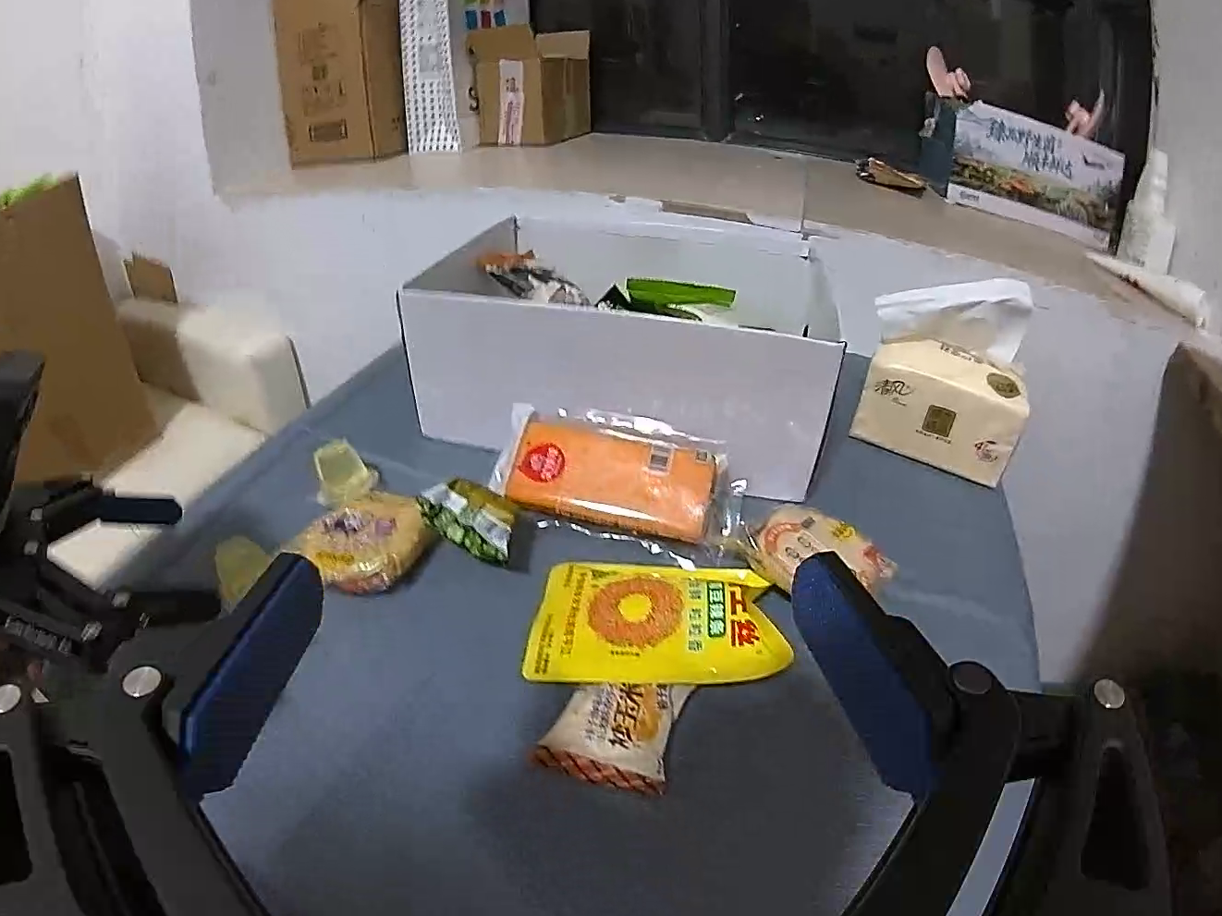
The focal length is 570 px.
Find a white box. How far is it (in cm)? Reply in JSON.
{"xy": [486, 350], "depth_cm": 36.8}
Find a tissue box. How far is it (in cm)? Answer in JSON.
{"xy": [938, 404], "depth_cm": 34.1}
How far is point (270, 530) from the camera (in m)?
0.345
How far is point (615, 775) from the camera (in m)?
0.201
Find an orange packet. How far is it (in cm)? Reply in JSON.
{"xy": [573, 467], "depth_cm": 34.7}
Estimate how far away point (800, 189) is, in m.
0.603
